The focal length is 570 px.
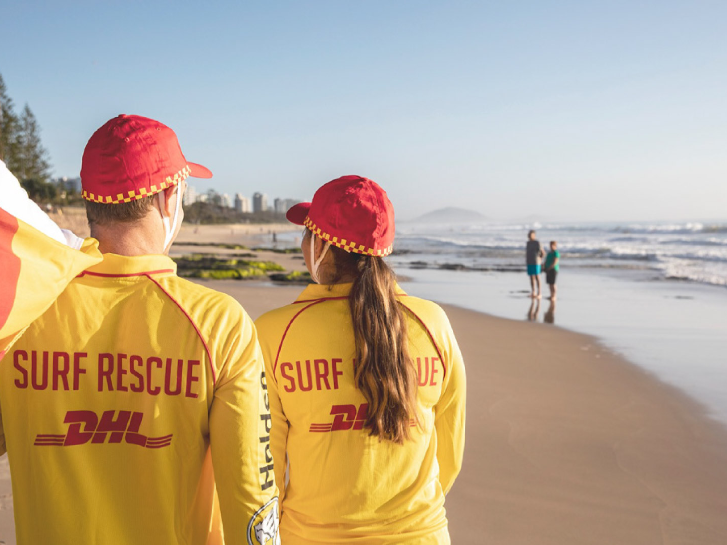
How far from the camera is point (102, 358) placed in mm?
1426

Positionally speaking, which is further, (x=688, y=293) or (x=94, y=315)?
(x=688, y=293)

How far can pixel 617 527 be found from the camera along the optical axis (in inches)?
150

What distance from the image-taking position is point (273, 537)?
4.92 ft

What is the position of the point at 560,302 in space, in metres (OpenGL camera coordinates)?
(4.78, -0.72, -13.92)

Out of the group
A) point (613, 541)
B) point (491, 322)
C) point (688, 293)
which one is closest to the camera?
point (613, 541)

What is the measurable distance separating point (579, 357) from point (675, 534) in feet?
15.5

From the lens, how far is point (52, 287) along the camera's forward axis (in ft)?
3.56

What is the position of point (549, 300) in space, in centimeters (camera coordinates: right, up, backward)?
(460, -68, -1418)

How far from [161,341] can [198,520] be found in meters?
0.51

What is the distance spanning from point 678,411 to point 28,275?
654cm

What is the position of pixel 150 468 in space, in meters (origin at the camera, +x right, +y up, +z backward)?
(-0.54, -0.49, -1.45)

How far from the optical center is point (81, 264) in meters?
1.14

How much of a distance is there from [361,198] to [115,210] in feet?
2.63

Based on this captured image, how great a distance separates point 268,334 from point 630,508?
335cm

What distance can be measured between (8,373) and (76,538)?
44 cm

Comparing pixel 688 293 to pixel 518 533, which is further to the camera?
pixel 688 293

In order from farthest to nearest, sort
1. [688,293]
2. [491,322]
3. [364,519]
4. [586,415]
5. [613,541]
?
[688,293] → [491,322] → [586,415] → [613,541] → [364,519]

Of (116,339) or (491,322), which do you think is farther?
(491,322)

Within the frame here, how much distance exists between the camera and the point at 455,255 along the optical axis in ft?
103

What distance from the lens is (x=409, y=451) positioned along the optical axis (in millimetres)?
1934

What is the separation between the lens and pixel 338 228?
6.48 ft

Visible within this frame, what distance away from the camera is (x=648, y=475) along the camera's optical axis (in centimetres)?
456
